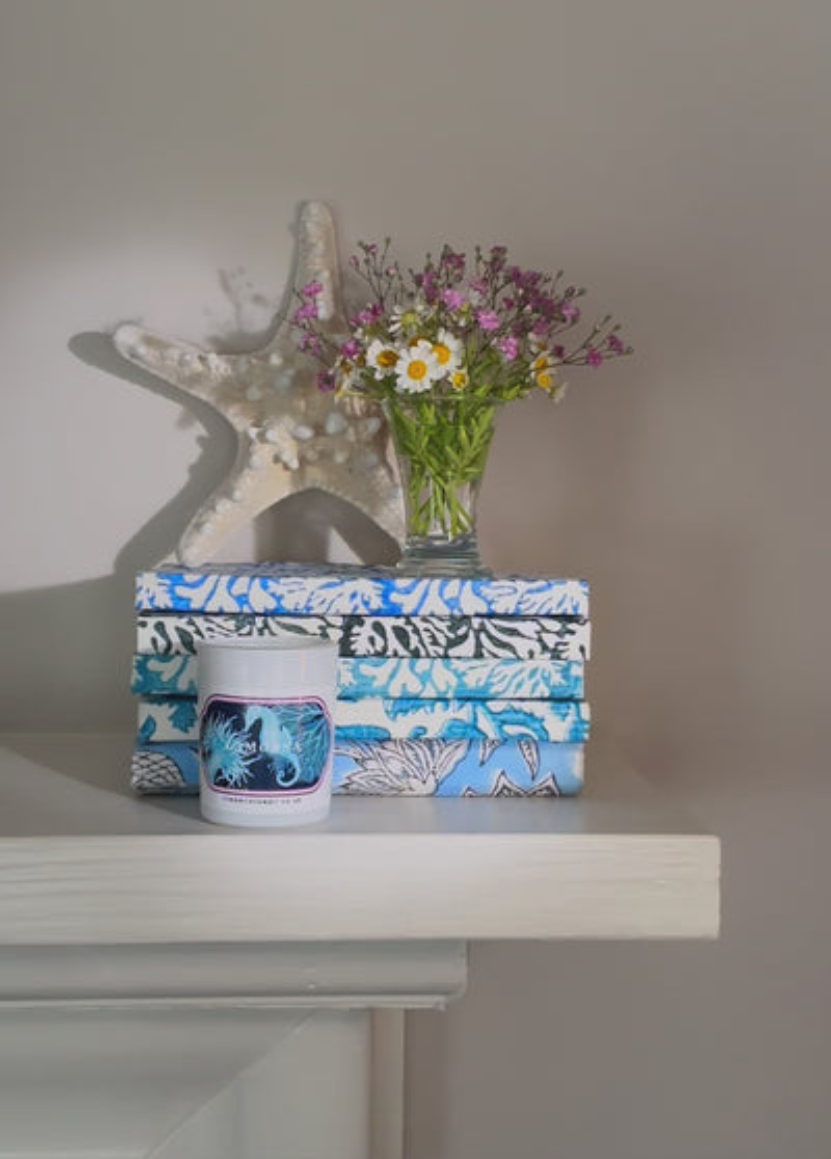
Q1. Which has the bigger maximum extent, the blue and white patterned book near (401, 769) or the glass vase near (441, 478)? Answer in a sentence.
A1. Size-wise, of the blue and white patterned book near (401, 769) and the glass vase near (441, 478), the bigger one is the blue and white patterned book.

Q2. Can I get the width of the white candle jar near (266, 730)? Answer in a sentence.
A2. Width-wise, the white candle jar near (266, 730) comes in at 5.8 cm.

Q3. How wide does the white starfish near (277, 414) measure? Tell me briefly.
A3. The white starfish near (277, 414) is approximately 15.6 cm in width.

